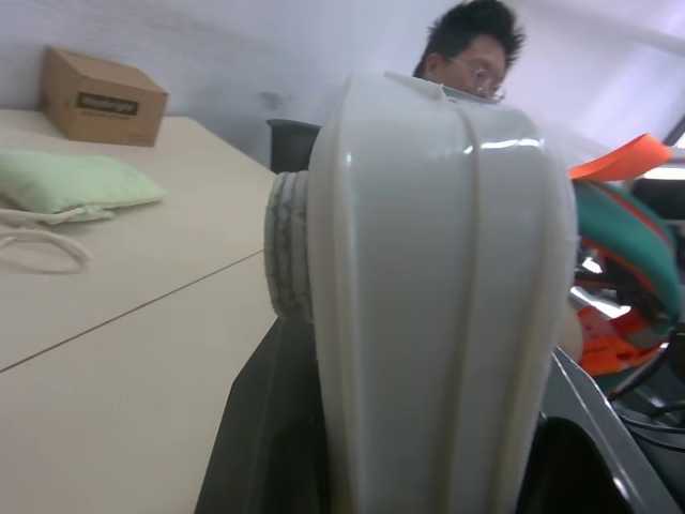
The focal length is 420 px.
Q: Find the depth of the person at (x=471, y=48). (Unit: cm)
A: 93.2 cm
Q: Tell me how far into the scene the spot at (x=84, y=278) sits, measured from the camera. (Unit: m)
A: 0.414 m
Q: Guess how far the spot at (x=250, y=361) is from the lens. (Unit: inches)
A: 2.7 in
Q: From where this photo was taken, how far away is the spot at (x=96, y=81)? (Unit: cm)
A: 60.9 cm
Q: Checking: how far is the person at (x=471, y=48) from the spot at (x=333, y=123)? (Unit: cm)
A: 102.1 cm
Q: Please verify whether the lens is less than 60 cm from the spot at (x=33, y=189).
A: yes
